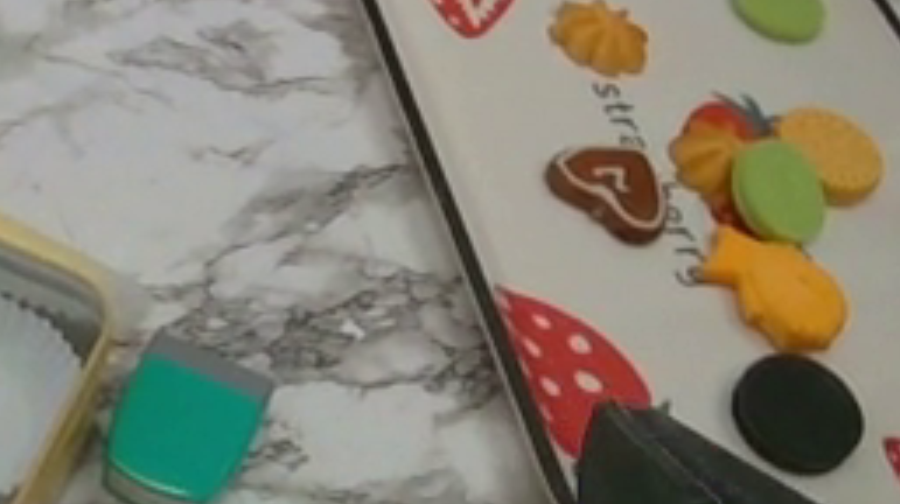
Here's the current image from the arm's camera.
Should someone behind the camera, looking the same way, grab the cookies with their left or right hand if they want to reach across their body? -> left
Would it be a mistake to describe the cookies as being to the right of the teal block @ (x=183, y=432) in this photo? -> no
